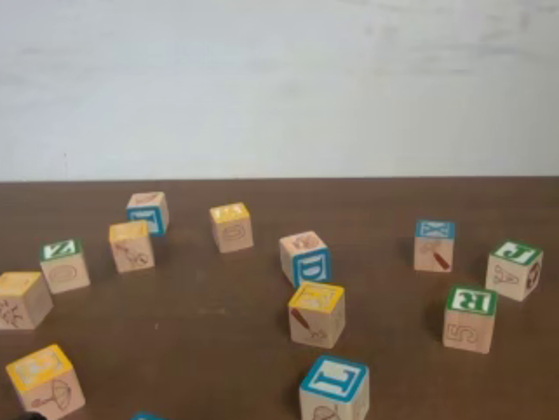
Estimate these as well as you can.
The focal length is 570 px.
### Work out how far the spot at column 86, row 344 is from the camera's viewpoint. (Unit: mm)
About 408 millimeters.

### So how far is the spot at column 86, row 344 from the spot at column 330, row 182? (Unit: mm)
About 327 millimeters.

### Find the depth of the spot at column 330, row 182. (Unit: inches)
About 25.2 inches.

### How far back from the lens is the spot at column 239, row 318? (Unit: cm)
About 41.9 centimeters.

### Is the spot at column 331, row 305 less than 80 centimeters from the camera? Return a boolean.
True

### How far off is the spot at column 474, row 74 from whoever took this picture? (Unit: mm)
About 578 millimeters.

